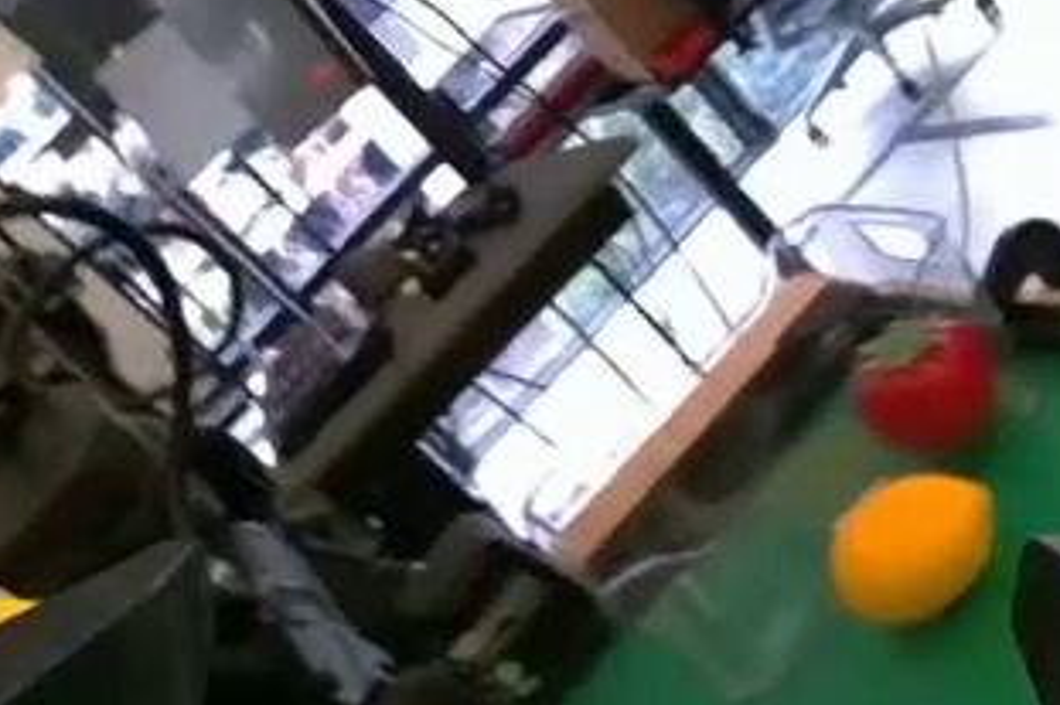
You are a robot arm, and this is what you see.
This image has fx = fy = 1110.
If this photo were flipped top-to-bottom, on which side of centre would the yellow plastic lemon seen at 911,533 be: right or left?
right
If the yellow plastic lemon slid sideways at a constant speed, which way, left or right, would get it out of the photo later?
left
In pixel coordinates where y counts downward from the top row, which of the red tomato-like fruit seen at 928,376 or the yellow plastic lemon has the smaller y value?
the red tomato-like fruit
